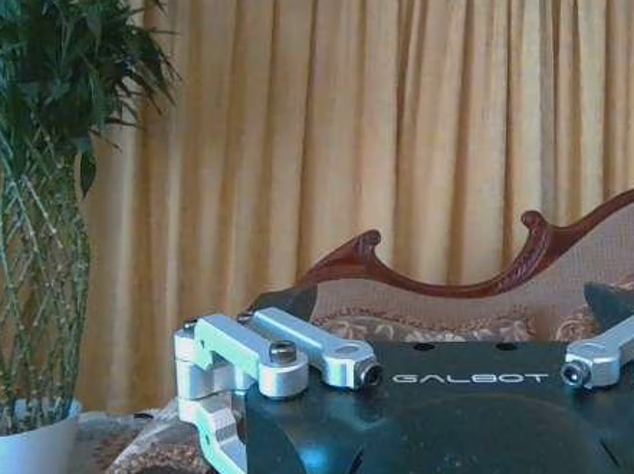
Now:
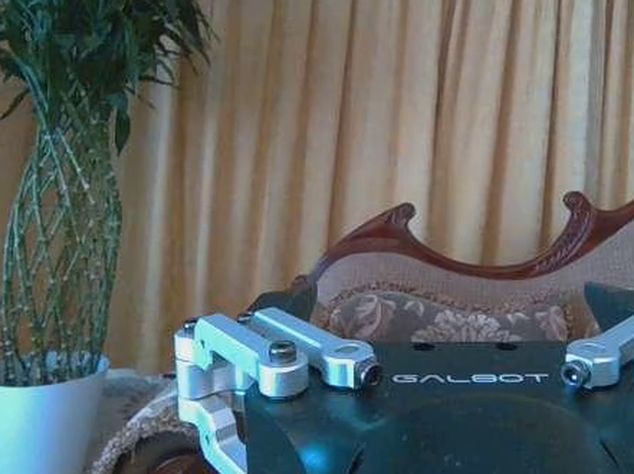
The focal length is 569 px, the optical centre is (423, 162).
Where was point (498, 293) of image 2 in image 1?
[463, 312]
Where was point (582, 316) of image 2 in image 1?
[546, 328]
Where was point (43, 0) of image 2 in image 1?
[6, 51]
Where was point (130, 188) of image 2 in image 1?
[95, 229]
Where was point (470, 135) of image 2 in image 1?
[431, 160]
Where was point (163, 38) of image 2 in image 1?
[125, 79]
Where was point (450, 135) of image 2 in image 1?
[412, 161]
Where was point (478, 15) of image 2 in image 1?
[432, 45]
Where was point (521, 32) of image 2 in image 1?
[474, 60]
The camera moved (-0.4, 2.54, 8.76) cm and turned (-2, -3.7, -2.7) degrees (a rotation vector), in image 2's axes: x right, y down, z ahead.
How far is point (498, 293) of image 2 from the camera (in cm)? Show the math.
Match in image 1: (463, 312)
Lens distortion: small
With the camera's turn undone = (463, 312) rotated by (2, 3.7, 2.7) degrees = (493, 294)
Disparity in x = 493 - 498 = -5 px, too small to triangulate
Estimated depth ≈ 176.2 cm
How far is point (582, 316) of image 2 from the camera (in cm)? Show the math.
Match in image 1: (546, 328)
Lens distortion: small
With the camera's turn undone = (546, 328) rotated by (2, 3.7, 2.7) degrees = (576, 316)
Disparity in x = 576 - 582 = -6 px, too small to triangulate
Estimated depth ≈ 163.7 cm
